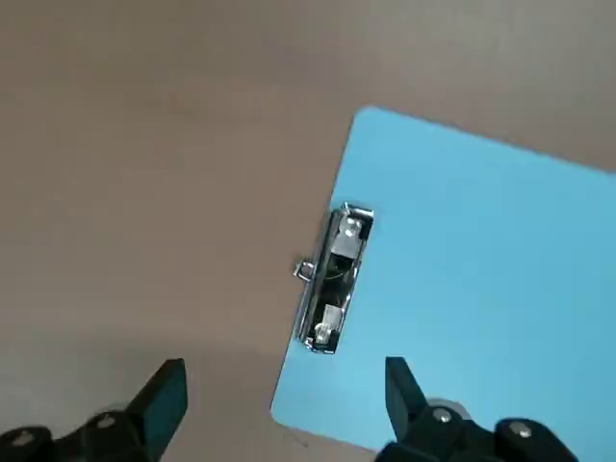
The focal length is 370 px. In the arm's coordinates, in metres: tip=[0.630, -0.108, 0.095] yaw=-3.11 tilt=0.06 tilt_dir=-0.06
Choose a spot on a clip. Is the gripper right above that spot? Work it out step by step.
Clip: at (332, 278)
Where the gripper would land: (304, 301)
Offset right in the picture ≈ 0.018 m
Offset up in the picture ≈ 0.015 m
Picture right, in the arm's axes = (cos(yaw), sin(yaw)) = (cos(-3.11), sin(-3.11)) = (-1.000, -0.032)
Picture up, in the arm's axes = (-sin(yaw), cos(yaw)) = (0.032, -1.000)
Move = offset right · picture right + offset up · picture up = 0.018 · (-1.000, -0.032) + 0.015 · (0.032, -1.000) = (-0.018, -0.016) m
Goal = tip + move = (0.630, -0.108) + (-0.018, -0.016) = (0.612, -0.124) m
Length of the move = √((-0.018)² + (-0.016)²) = 0.024 m
Lined up (within 0.02 m)? 0.024 ≥ 0.02, so no
